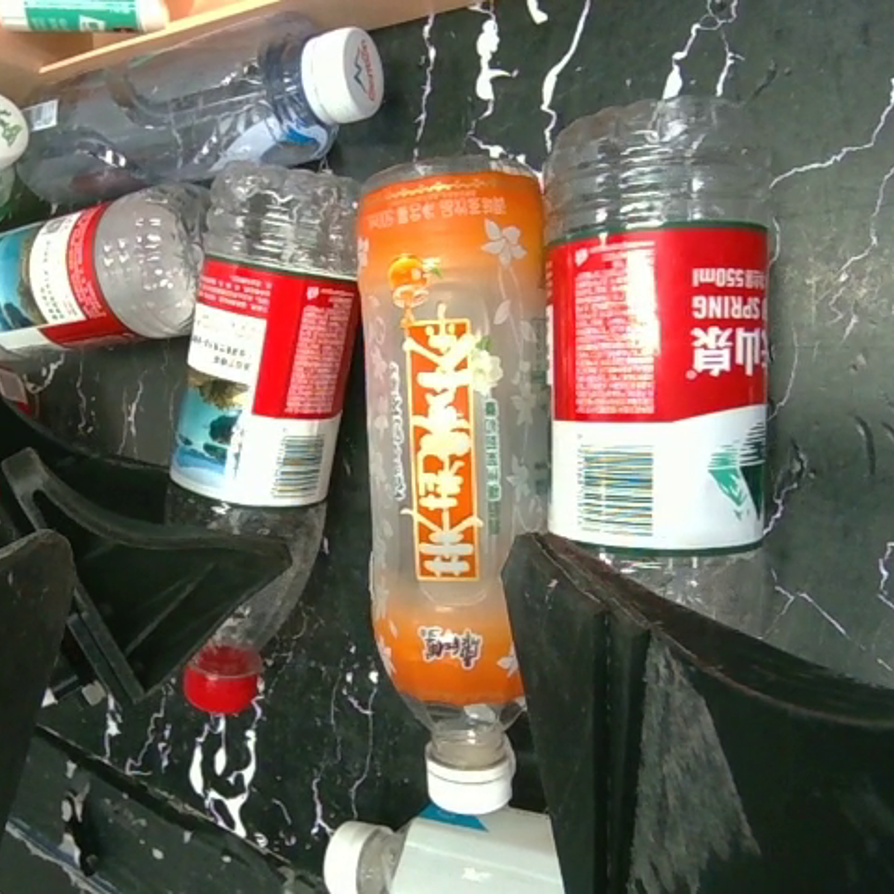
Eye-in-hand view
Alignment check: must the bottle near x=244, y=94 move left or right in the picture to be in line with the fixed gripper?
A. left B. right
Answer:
B. right
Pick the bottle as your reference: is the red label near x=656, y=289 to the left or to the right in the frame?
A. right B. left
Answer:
A. right
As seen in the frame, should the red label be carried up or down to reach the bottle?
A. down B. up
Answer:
B. up
